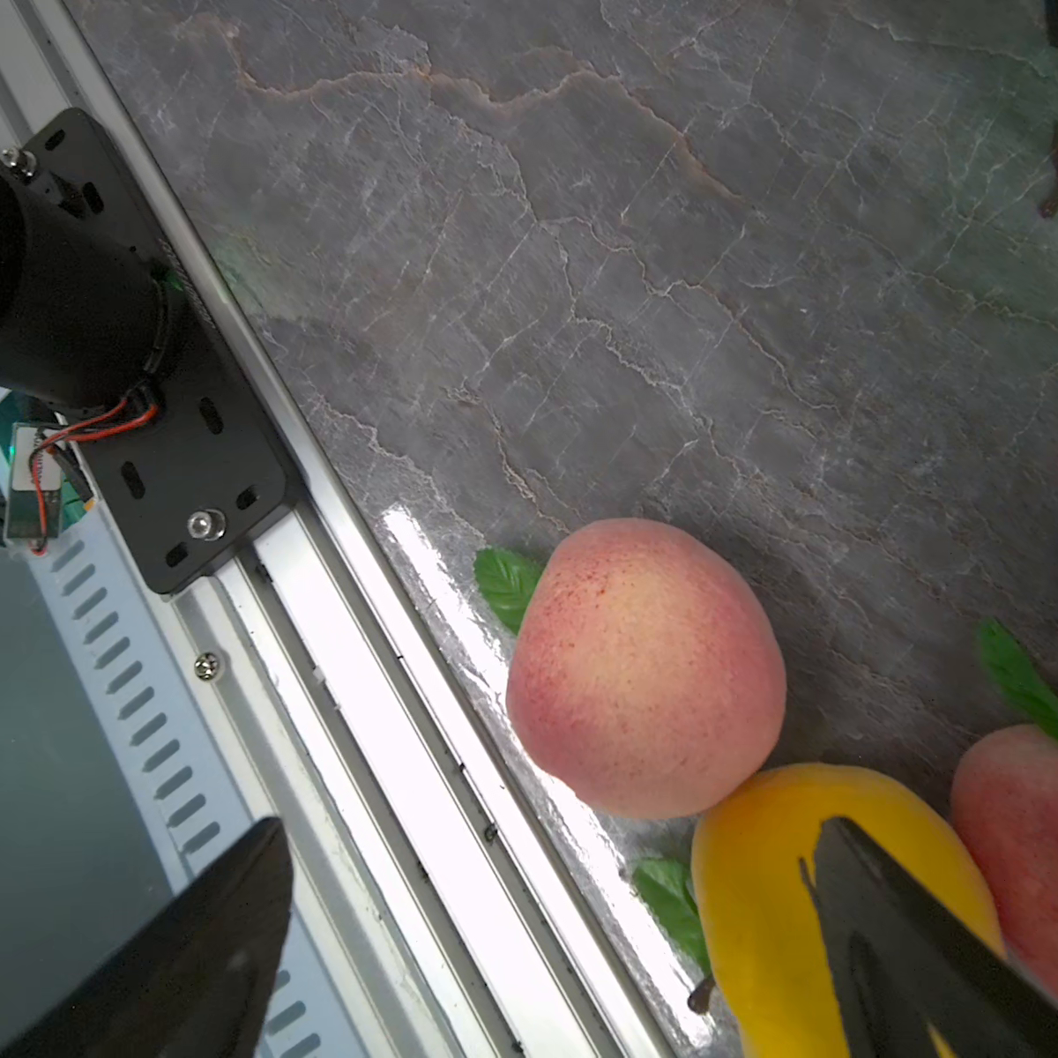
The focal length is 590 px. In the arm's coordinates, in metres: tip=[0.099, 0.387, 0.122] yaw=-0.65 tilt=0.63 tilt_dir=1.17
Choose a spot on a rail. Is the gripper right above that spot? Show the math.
Rail: pixel (365, 733)
Going straight down, the gripper lands at: (583, 775)
Error right in the picture ≈ -0.089 m
Error up in the picture ≈ -0.006 m (as if seen from straight overhead; perspective puts the point's pixel above the landing spot)
Picture right, in the arm's axes = (cos(yaw), sin(yaw)) = (cos(-0.65), sin(-0.65)) = (0.796, -0.605)
Picture up, in the arm's axes = (-sin(yaw), cos(yaw)) = (0.605, 0.796)
Move = error right × picture right + error up × picture up = -0.089 × (0.796, -0.605) + (-0.006) × (0.605, 0.796) = (-0.074, 0.049) m
Goal = tip + move = (0.099, 0.387) + (-0.074, 0.049) = (0.025, 0.436) m
Length of the move = √((-0.074)² + 0.049²) = 0.089 m
Lined up (within 0.02 m)? 0.089 ≥ 0.02, so no
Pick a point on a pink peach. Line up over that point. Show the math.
Pink peach: pixel (645, 667)
Going straight down, the gripper lands at: (583, 775)
Error right in the picture ≈ 0.015 m
Error up in the picture ≈ 0.025 m
Picture right, in the arm's axes = (cos(yaw), sin(yaw)) = (cos(-0.65), sin(-0.65)) = (0.796, -0.605)
Picture up, in the arm's axes = (-sin(yaw), cos(yaw)) = (0.605, 0.796)
Move = error right × picture right + error up × picture up = 0.015 × (0.796, -0.605) + 0.025 × (0.605, 0.796) = (0.027, 0.011) m
Goal = tip + move = (0.099, 0.387) + (0.027, 0.011) = (0.126, 0.398) m
Length of the move = √(0.027² + 0.011²) = 0.029 m
Lined up before moving (within 0.02 m)? 0.029 ≥ 0.02, so no
